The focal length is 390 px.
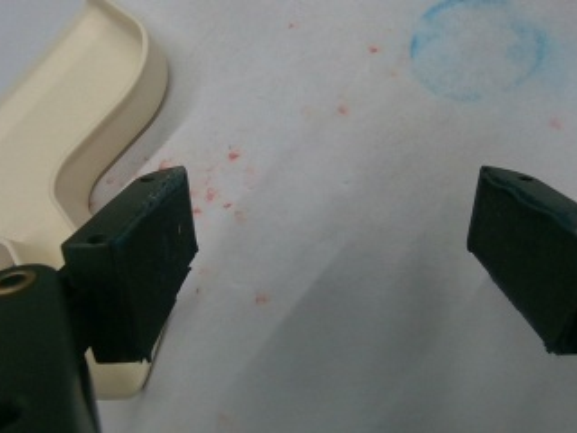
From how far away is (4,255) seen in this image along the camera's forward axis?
0.157 meters

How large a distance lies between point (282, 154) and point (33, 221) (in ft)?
0.386

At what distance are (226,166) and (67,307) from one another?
0.094 metres

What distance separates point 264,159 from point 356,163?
0.117 feet

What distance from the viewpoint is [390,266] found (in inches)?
4.74

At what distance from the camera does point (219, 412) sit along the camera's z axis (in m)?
0.122

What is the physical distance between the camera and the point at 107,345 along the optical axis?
0.256ft

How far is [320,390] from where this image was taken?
0.376 ft

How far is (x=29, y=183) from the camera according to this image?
7.41 inches

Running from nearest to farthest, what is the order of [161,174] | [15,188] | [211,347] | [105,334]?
[105,334], [161,174], [211,347], [15,188]

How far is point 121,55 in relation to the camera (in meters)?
0.200

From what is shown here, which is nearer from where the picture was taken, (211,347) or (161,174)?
(161,174)

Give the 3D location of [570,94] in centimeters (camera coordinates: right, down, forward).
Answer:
(9.1, -3.9, 12.0)

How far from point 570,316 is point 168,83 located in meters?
0.175

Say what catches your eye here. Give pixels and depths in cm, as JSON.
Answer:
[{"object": "dustpan", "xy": [15, 170], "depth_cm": 19.5}]

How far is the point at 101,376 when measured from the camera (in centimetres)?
12.4

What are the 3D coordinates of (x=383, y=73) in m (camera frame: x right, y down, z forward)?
(0.036, -0.054, 0.146)

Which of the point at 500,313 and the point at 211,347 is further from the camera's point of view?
the point at 211,347
